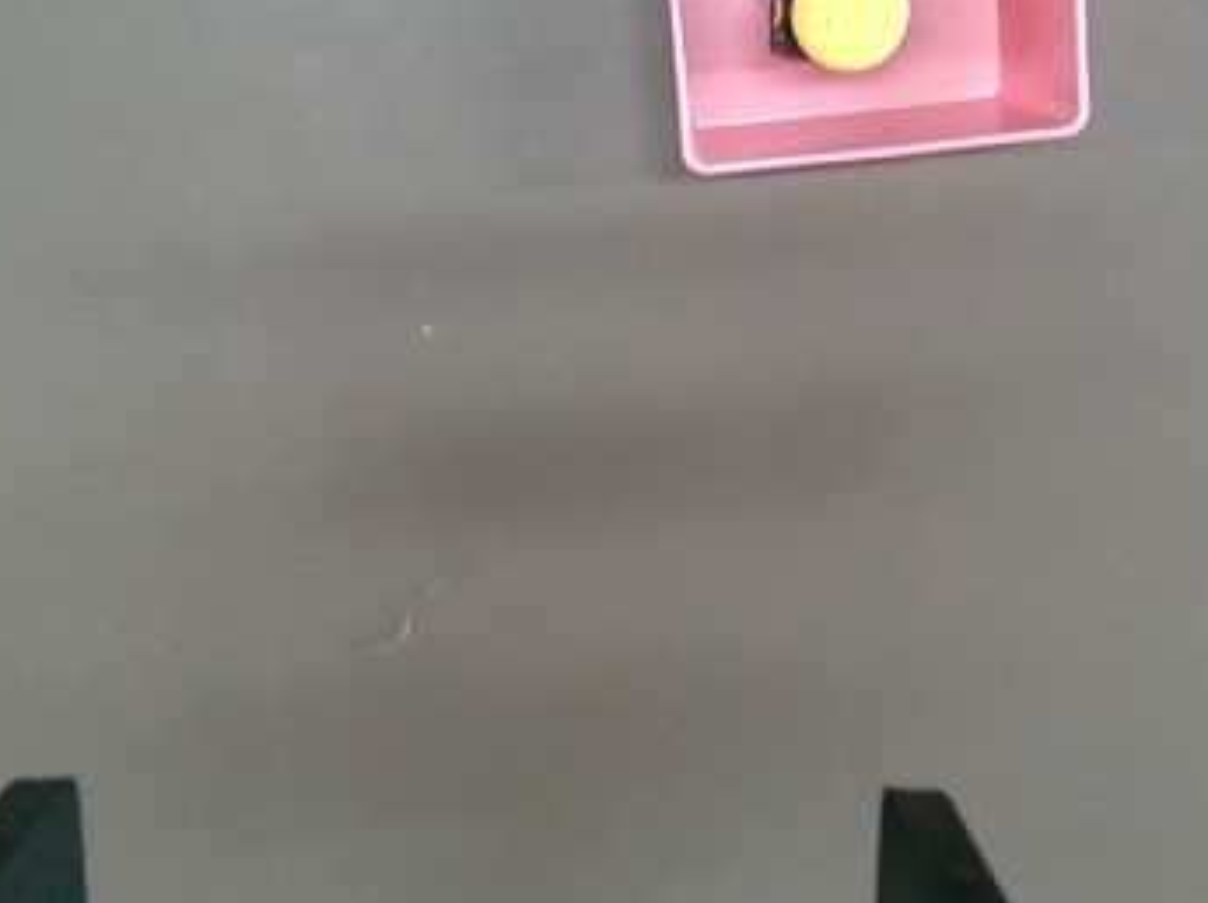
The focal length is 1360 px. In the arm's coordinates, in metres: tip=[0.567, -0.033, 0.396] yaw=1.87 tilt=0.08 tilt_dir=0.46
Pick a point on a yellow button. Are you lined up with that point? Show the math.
Yellow button: pixel (849, 1)
Spot straight below the gripper: (533, 285)
Offset right in the image ≈ 0.109 m
Offset up in the image ≈ 0.109 m
Image right, in the arm's axes = (cos(yaw), sin(yaw)) = (cos(1.87), sin(1.87)) = (-0.295, 0.956)
Image up, in the arm's axes = (-sin(yaw), cos(yaw)) = (-0.956, -0.295)
Move = offset right · image right + offset up · image up = 0.109 · (-0.295, 0.956) + 0.109 · (-0.956, -0.295) = (-0.136, 0.072) m
Target = tip + move = (0.567, -0.033) + (-0.136, 0.072) = (0.431, 0.039) m
Distance to move = √((-0.136)² + 0.072²) = 0.154 m
Lined up (within 0.02 m)? 0.154 ≥ 0.02, so no
